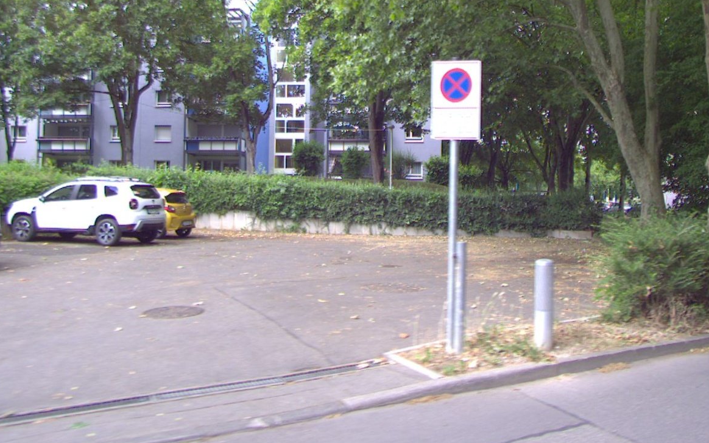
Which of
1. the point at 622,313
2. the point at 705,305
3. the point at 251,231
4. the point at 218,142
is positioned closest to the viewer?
the point at 622,313

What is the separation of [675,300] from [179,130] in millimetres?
44383

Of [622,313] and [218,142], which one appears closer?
[622,313]

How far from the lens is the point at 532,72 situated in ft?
75.4

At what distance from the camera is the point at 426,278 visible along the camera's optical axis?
31.7 ft

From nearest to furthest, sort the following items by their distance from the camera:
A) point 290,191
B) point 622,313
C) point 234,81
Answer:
point 622,313 < point 290,191 < point 234,81

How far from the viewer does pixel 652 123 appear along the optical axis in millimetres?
15556

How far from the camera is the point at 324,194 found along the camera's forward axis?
21232mm

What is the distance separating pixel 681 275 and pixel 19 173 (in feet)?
56.3

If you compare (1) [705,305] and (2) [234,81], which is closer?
(1) [705,305]

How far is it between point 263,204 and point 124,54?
991 centimetres

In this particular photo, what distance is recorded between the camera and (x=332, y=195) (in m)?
21.3

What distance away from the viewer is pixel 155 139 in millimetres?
46927

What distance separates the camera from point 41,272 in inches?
394

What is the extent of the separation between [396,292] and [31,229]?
11.9m

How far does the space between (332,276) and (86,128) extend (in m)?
46.1

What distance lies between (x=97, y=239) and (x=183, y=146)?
1263 inches

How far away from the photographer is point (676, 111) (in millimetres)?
17192

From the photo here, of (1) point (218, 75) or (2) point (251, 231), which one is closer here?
(2) point (251, 231)

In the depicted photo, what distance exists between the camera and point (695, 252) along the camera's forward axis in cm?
655

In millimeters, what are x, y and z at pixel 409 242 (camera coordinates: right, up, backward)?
(1479, -538, -16368)

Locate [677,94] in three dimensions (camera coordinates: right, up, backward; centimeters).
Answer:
(966, 368, -1790)

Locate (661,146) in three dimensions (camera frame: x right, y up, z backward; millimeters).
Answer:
(9689, 2284, -18971)
